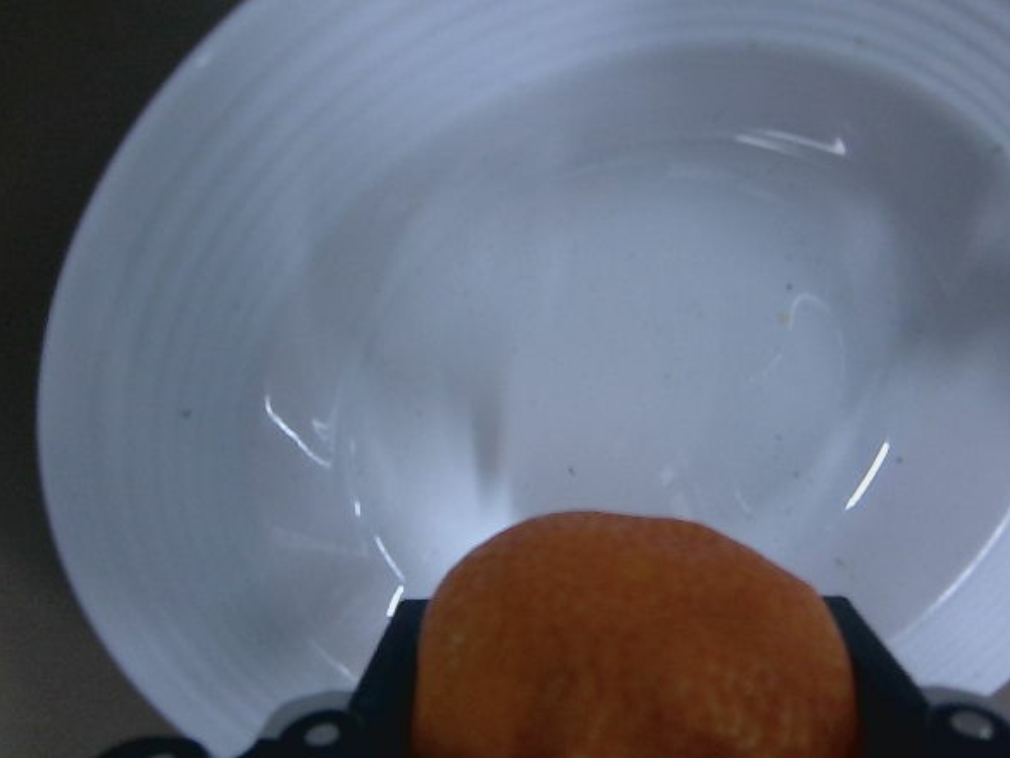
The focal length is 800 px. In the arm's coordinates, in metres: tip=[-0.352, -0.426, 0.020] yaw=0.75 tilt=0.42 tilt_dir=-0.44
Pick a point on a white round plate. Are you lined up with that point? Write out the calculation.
White round plate: at (502, 228)
Spot straight below the gripper: (590, 547)
Gap right in the image ≈ -0.018 m
Gap up in the image ≈ 0.080 m
Image right, in the arm's axes = (cos(yaw), sin(yaw)) = (cos(0.75), sin(0.75)) = (0.732, 0.682)
Image up, in the arm's axes = (-sin(yaw), cos(yaw)) = (-0.682, 0.732)
Move = gap right × image right + gap up × image up = -0.018 × (0.732, 0.682) + 0.080 × (-0.682, 0.732) = (-0.068, 0.046) m
New position = tip + move = (-0.352, -0.426) + (-0.068, 0.046) = (-0.420, -0.380) m
Distance to move = √((-0.068)² + 0.046²) = 0.082 m
Lined up (within 0.02 m)? 0.082 ≥ 0.02, so no
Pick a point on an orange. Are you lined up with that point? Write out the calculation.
Orange: at (590, 633)
Spot straight below the gripper: (590, 547)
Gap right in the image ≈ -0.013 m
Gap up in the image ≈ 0.040 m (measured parallel to the ground, though from here the point appears below the landing spot)
Image right, in the arm's axes = (cos(yaw), sin(yaw)) = (cos(0.75), sin(0.75)) = (0.732, 0.682)
Image up, in the arm's axes = (-sin(yaw), cos(yaw)) = (-0.682, 0.732)
Move = gap right × image right + gap up × image up = -0.013 × (0.732, 0.682) + 0.040 × (-0.682, 0.732) = (-0.037, 0.020) m
New position = tip + move = (-0.352, -0.426) + (-0.037, 0.020) = (-0.389, -0.406) m
Distance to move = √((-0.037)² + 0.020²) = 0.042 m
Lined up (within 0.02 m)? 0.042 ≥ 0.02, so no
